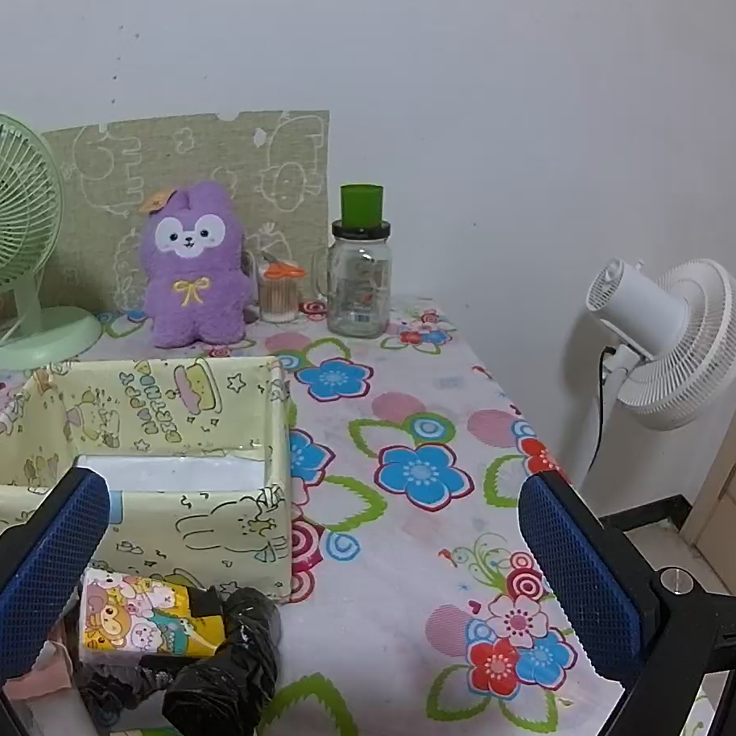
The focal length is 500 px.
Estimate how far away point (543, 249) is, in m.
0.752
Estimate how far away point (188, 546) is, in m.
0.242
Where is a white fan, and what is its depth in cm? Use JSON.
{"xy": [680, 327], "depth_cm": 59.9}
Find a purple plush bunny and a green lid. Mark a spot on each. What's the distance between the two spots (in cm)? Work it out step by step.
Purple plush bunny: pixel (197, 287), depth ~ 59.4 cm
Green lid: pixel (358, 200), depth ~ 57.1 cm
Gap across the image ~ 21.9 cm
Depth gap = 59.4 - 57.1 = 2.3 cm
Distance = sqrt(gap across the image**2 + depth gap**2) = sqrt(21.9**2 + 2.3**2) = 22.0 cm
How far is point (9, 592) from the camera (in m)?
0.061
